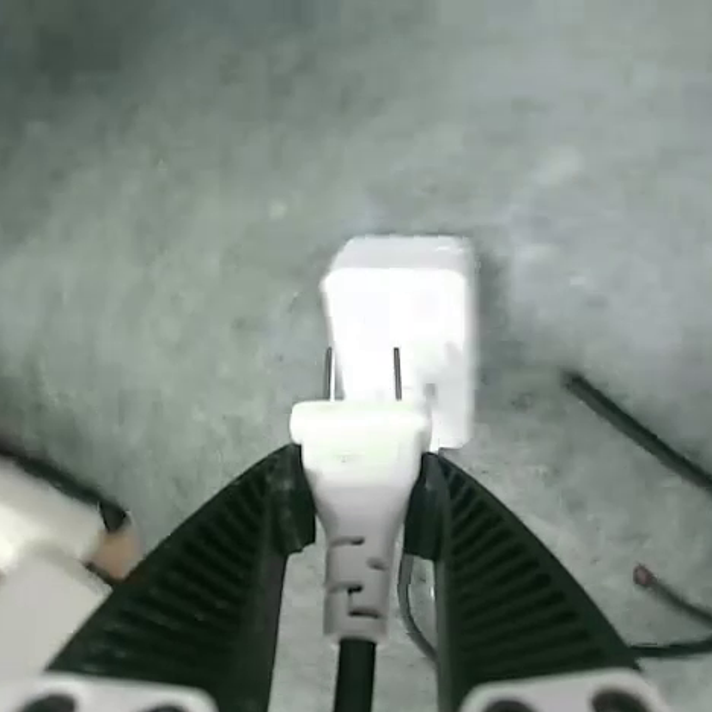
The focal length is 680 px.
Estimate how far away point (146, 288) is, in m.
0.179
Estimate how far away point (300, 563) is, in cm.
22.9
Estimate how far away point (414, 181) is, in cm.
15.0
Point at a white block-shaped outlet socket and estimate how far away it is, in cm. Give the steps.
Location: (400, 292)
Endpoints: (330, 343), (476, 343)
Apparent size = 476 - 330 = 146 px
True size ≈ 3.3 cm
Distance from the camera = focal length × true size / apparent size = 680 × 3.3 / 146 = 15.4 cm
